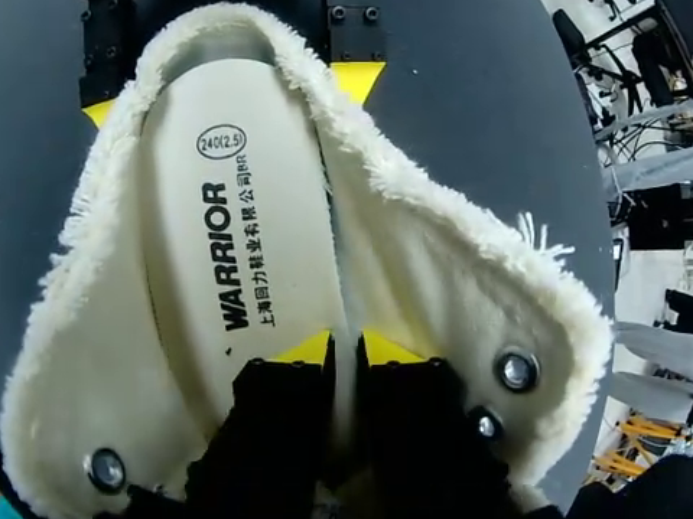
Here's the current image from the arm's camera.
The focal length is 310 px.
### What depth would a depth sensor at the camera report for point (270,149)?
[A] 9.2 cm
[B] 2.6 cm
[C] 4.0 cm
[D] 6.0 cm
A

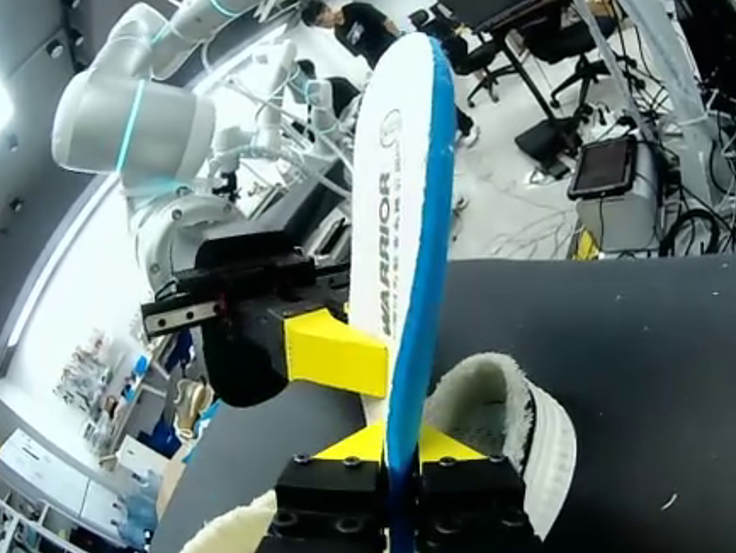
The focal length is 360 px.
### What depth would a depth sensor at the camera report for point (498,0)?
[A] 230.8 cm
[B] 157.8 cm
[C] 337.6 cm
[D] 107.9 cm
D

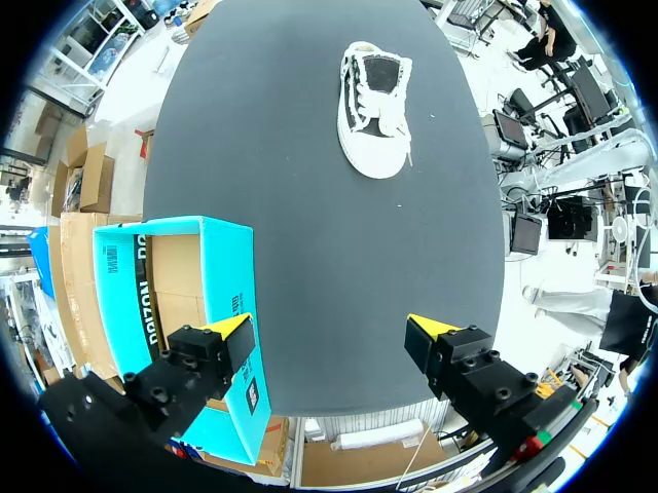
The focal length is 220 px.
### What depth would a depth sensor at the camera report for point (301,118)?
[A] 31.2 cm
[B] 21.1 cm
A

